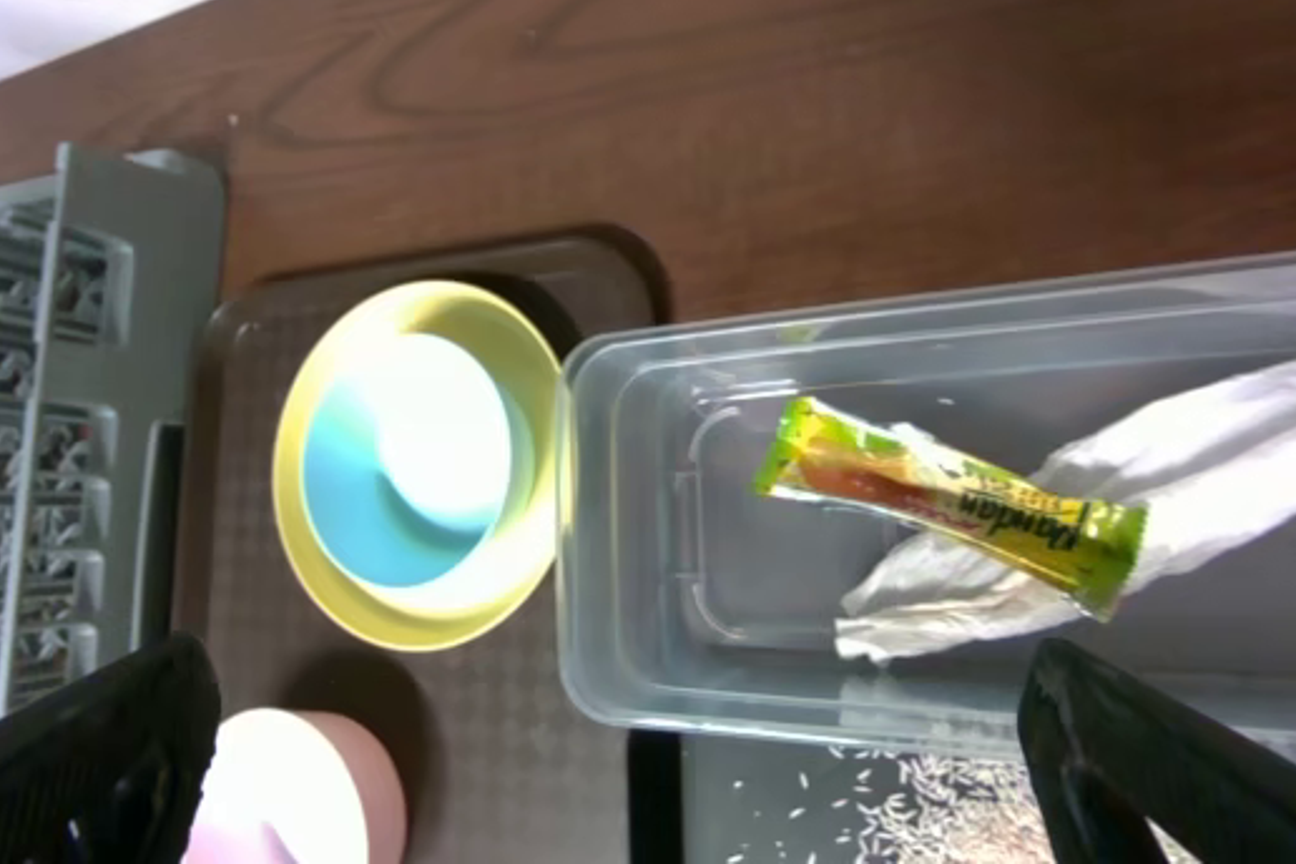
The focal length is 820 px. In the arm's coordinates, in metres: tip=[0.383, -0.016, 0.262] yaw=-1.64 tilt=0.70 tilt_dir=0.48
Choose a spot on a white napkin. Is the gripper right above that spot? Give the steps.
White napkin: pixel (1264, 445)
Spot straight below the gripper: (864, 588)
Error right in the image ≈ 0.131 m
Error up in the image ≈ 0.050 m
Image right, in the arm's axes = (cos(yaw), sin(yaw)) = (cos(-1.64), sin(-1.64)) = (-0.069, -0.998)
Image up, in the arm's axes = (-sin(yaw), cos(yaw)) = (0.998, -0.069)
Move = error right · image right + error up · image up = 0.131 · (-0.069, -0.998) + 0.050 · (0.998, -0.069) = (0.041, -0.134) m
Target = tip + move = (0.383, -0.016) + (0.041, -0.134) = (0.424, -0.150) m
Length of the move = √(0.041² + (-0.134)²) = 0.140 m
Lined up (within 0.02 m)? 0.140 ≥ 0.02, so no
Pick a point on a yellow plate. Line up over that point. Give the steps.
Yellow plate: pixel (445, 310)
Spot straight below the gripper: (864, 588)
Error right in the image ≈ -0.202 m
Error up in the image ≈ 0.134 m
Image right, in the arm's axes = (cos(yaw), sin(yaw)) = (cos(-1.64), sin(-1.64)) = (-0.069, -0.998)
Image up, in the arm's axes = (-sin(yaw), cos(yaw)) = (0.998, -0.069)
Move = error right · image right + error up · image up = -0.202 · (-0.069, -0.998) + 0.134 · (0.998, -0.069) = (0.148, 0.192) m
Target = tip + move = (0.383, -0.016) + (0.148, 0.192) = (0.531, 0.176) m
Length of the move = √(0.148² + 0.192²) = 0.242 m
Lined up to begin with (within 0.02 m)? 0.242 ≥ 0.02, so no
